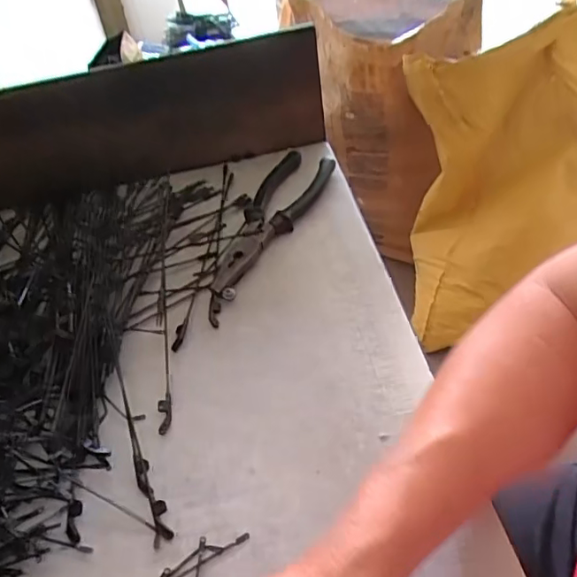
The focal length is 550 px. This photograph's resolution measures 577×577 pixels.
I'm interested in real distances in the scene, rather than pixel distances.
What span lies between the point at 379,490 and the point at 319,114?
422 mm

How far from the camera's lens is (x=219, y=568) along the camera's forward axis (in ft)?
0.967

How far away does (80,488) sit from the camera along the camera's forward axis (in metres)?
0.330

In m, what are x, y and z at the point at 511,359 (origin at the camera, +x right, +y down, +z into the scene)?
(0.109, 0.035, 0.269)

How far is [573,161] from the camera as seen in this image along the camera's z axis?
0.943m

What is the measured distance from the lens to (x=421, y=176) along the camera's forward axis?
3.835 ft

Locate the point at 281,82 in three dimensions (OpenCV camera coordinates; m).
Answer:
(-0.006, -0.192, 0.514)

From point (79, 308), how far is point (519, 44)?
0.786m

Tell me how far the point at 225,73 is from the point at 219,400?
30.2 cm

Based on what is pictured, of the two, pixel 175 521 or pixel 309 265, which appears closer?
pixel 175 521

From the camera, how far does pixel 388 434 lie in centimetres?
33.5

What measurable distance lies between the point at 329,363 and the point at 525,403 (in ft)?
0.465

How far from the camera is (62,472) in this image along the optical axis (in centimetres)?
33.4

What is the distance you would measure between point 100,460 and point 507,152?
965 mm

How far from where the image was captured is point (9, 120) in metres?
0.500

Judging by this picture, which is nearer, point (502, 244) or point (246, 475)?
point (246, 475)

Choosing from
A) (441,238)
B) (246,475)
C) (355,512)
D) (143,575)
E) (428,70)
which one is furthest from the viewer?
(441,238)

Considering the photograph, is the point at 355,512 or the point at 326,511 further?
the point at 326,511

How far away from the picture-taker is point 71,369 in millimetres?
371

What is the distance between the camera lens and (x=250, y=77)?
0.504 metres

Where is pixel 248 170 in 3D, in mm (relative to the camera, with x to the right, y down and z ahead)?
(-40, -116, 541)

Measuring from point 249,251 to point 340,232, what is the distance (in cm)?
8.1

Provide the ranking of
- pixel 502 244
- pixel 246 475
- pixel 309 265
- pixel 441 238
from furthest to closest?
pixel 441 238, pixel 502 244, pixel 309 265, pixel 246 475
